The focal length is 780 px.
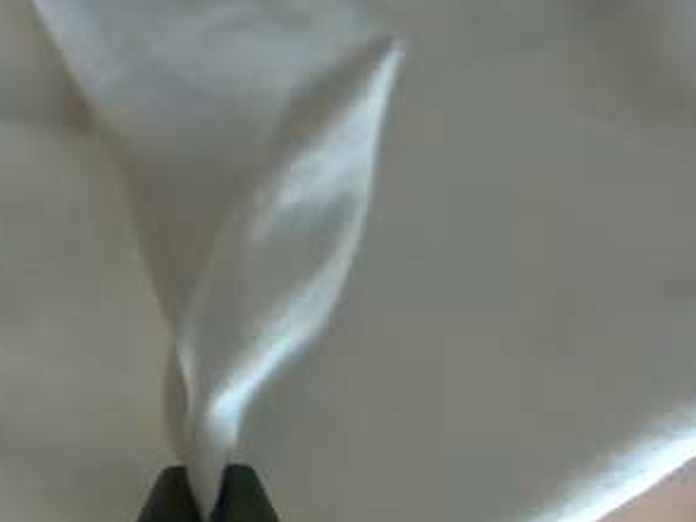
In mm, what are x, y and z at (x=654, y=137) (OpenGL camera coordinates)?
(78, 32, -215)

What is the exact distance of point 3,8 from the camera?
15.5cm

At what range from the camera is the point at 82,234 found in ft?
0.597

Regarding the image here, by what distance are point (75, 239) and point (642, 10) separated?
0.151m

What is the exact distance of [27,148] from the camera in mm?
171

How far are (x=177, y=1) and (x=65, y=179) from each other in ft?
0.166

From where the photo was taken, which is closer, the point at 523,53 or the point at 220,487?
the point at 220,487

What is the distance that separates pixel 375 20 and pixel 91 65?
0.214ft

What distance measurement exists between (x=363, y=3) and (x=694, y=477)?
34.7 centimetres

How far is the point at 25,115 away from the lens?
0.552 feet

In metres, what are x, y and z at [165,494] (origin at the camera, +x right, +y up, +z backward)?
(-0.020, -0.025, -0.082)

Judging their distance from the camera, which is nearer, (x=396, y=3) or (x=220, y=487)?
(x=220, y=487)

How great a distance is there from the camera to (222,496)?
0.083 metres

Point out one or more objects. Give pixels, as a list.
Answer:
- shirt (527, 210)

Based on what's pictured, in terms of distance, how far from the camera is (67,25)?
155 mm

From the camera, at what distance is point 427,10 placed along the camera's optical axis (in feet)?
0.609

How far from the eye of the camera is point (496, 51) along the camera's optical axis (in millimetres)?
197
